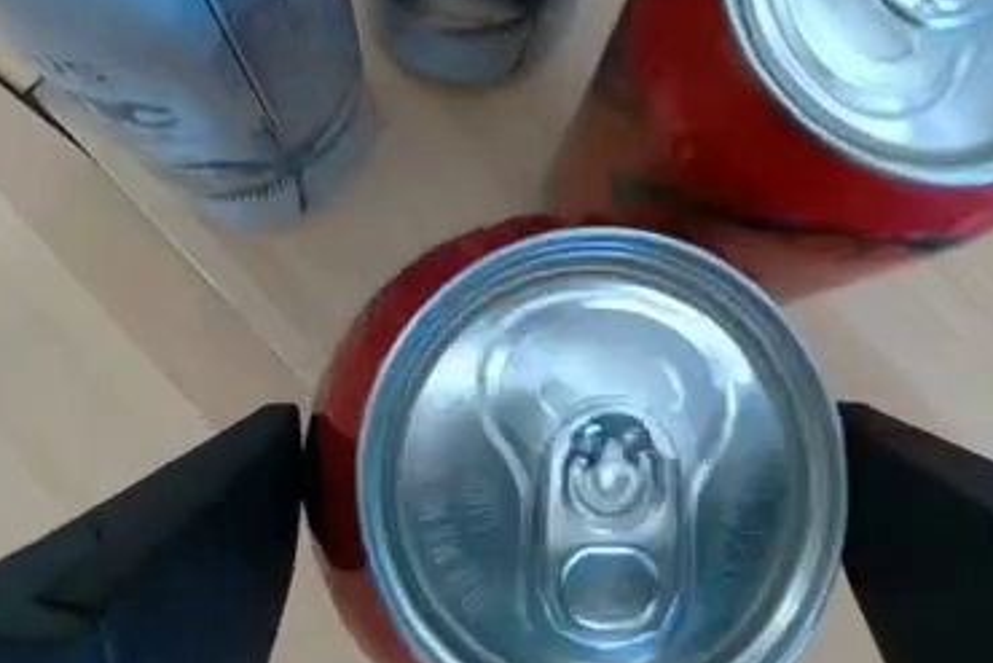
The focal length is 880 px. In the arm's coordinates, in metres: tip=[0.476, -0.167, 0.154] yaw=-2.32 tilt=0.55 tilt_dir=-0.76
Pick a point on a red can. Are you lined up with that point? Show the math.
Red can: at (581, 519)
Spot straight below the gripper: (568, 448)
Offset right in the picture ≈ -0.002 m
Offset up in the picture ≈ -0.007 m
Picture right, in the arm's axes = (cos(yaw), sin(yaw)) = (cos(-2.32), sin(-2.32)) = (-0.681, -0.732)
Picture up, in the arm's axes = (-sin(yaw), cos(yaw)) = (0.732, -0.681)
Move = offset right · picture right + offset up · picture up = -0.002 · (-0.681, -0.732) + (-0.007) · (0.732, -0.681) = (-0.004, 0.006) m
Target = tip + move = (0.476, -0.167) + (-0.004, 0.006) = (0.472, -0.161) m
Distance to move = √((-0.004)² + 0.006²) = 0.007 m
Lined up (within 0.02 m)? 0.007 < 0.02, so yes
